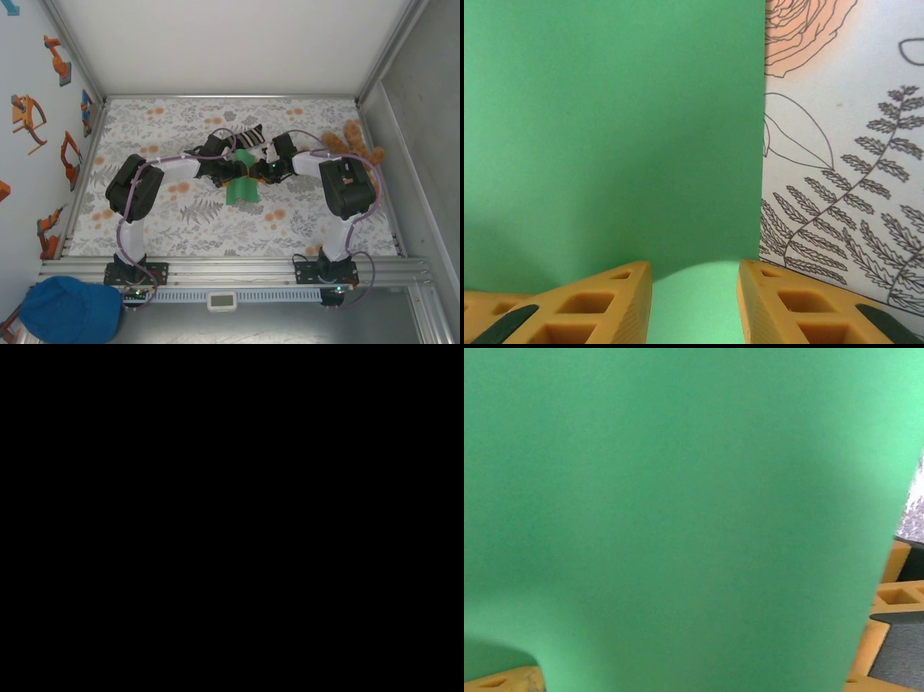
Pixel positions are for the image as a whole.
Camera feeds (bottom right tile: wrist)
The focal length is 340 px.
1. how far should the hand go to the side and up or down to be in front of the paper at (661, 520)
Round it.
0 cm to the left and 5 cm up to line up with the paper at (661, 520).
